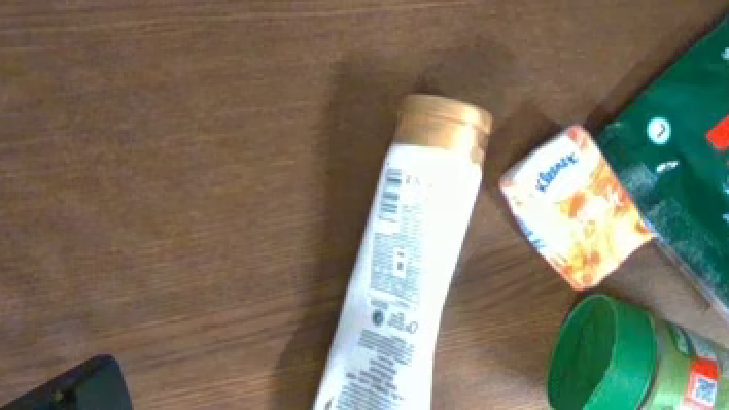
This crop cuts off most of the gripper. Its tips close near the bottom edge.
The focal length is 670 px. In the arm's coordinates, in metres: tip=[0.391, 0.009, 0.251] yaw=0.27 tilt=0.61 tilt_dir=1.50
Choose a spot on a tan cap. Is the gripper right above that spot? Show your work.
Tan cap: at (441, 122)
Spot straight below the gripper: (345, 278)
Offset right in the picture ~ 0.041 m
Offset up in the picture ~ 0.077 m
Picture right, in the arm's axes = (cos(yaw), sin(yaw)) = (cos(0.27), sin(0.27)) = (0.964, 0.267)
Picture up, in the arm's axes = (-sin(yaw), cos(yaw)) = (-0.267, 0.964)
Move = offset right * picture right + offset up * picture up = 0.041 * (0.964, 0.267) + 0.077 * (-0.267, 0.964) = (0.019, 0.085) m
New position = tip + move = (0.391, 0.009) + (0.019, 0.085) = (0.410, 0.094) m
Distance to move = sqrt(0.019**2 + 0.085**2) = 0.087 m
Lined up (within 0.02 m)? 0.087 >= 0.02, so no
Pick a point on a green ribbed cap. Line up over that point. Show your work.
Green ribbed cap: at (606, 353)
Spot straight below the gripper: (345, 278)
Offset right in the picture ~ 0.120 m
Offset up in the picture ~ -0.032 m
Picture right, in the arm's axes = (cos(yaw), sin(yaw)) = (cos(0.27), sin(0.27)) = (0.964, 0.267)
Picture up, in the arm's axes = (-sin(yaw), cos(yaw)) = (-0.267, 0.964)
Move = offset right * picture right + offset up * picture up = 0.120 * (0.964, 0.267) + (-0.032) * (-0.267, 0.964) = (0.124, 0.001) m
New position = tip + move = (0.391, 0.009) + (0.124, 0.001) = (0.515, 0.010) m
Distance to move = sqrt(0.124**2 + 0.001**2) = 0.124 m
Lined up before moving (within 0.02 m)? 0.124 >= 0.02, so no
